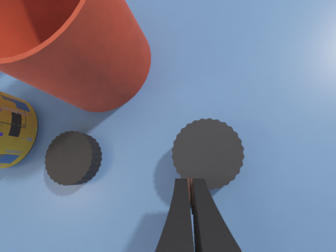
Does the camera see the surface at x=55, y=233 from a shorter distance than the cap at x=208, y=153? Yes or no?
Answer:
No
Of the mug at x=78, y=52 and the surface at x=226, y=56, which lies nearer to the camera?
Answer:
The mug at x=78, y=52
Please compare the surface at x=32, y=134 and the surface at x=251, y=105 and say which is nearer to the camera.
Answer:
The surface at x=251, y=105
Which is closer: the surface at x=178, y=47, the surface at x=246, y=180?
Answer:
The surface at x=246, y=180
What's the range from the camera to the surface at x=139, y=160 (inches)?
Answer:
6.9 inches
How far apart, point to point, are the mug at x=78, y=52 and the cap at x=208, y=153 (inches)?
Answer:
3.7 inches
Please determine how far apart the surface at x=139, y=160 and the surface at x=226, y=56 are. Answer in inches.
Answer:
4.3 inches
